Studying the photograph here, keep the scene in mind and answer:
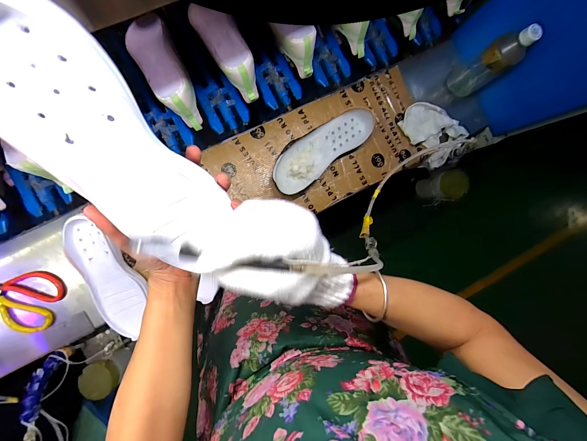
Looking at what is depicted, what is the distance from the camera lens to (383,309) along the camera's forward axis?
273mm

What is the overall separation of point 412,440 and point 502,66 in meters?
0.639

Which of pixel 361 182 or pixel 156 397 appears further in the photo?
pixel 361 182

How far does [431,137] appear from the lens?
0.600 meters

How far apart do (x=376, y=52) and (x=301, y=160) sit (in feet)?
1.094

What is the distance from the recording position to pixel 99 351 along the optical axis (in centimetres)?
56.8

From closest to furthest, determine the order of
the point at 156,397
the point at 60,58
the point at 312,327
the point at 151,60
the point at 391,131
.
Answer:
the point at 60,58 < the point at 156,397 < the point at 312,327 < the point at 151,60 < the point at 391,131

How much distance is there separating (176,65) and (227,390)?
1.816 feet

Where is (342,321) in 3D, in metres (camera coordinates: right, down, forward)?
(0.071, 0.148, 0.373)

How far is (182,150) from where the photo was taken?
1.920 feet

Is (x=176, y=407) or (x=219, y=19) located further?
(x=219, y=19)

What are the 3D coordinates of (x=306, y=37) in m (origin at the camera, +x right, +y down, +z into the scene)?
(0.025, -0.357, 0.497)

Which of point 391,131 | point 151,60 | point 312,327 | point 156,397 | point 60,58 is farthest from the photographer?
point 391,131

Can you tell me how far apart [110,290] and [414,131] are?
29.08 inches

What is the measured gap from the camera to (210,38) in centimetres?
50.4

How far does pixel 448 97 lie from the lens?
24.79 inches

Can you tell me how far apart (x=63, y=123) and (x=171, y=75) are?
14.30 inches

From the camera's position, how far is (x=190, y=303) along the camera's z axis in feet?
1.025

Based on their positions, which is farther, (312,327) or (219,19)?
(219,19)

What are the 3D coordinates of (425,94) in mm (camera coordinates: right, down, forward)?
(322, -306, 618)

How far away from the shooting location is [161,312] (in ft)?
0.957

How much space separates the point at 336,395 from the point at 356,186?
471mm

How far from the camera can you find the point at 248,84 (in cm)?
51.8
